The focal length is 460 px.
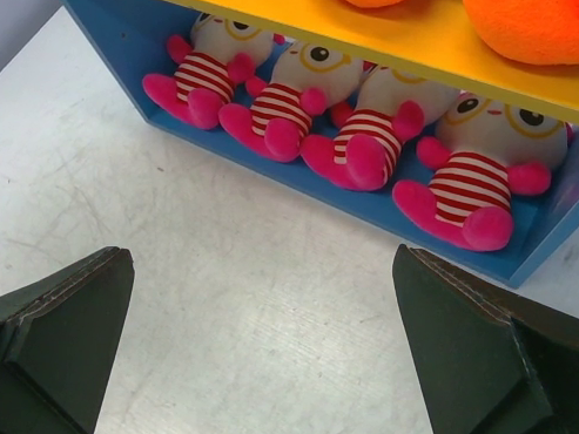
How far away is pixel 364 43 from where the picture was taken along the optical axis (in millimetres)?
287

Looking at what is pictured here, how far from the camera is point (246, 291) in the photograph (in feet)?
1.709

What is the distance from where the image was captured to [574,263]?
0.482 m

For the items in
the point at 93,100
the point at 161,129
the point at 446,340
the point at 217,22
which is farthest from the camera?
the point at 93,100

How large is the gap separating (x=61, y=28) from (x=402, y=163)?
638 millimetres

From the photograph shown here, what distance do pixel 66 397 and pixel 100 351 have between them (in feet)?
0.070

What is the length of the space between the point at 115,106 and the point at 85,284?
0.625 m

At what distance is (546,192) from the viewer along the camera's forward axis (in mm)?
474

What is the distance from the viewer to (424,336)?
0.128 metres

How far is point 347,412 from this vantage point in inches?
17.94

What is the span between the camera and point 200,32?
22.98 inches

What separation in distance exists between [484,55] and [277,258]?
12.76 inches

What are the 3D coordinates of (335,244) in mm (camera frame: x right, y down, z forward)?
(51, 31, 528)

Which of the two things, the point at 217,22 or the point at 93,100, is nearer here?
the point at 217,22

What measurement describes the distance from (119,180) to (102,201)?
36 mm

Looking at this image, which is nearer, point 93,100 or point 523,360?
point 523,360

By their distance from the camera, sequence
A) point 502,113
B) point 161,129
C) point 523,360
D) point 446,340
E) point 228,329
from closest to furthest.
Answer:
point 523,360, point 446,340, point 502,113, point 228,329, point 161,129

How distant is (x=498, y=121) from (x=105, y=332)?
0.436m

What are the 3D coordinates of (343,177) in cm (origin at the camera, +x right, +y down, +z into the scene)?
(5.8, -4.3, 50.7)

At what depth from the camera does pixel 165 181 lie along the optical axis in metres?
0.599

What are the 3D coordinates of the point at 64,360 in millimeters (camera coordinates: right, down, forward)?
(-50, 32, 100)

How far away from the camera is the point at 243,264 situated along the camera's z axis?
534 millimetres

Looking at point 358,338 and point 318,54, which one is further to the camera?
point 318,54
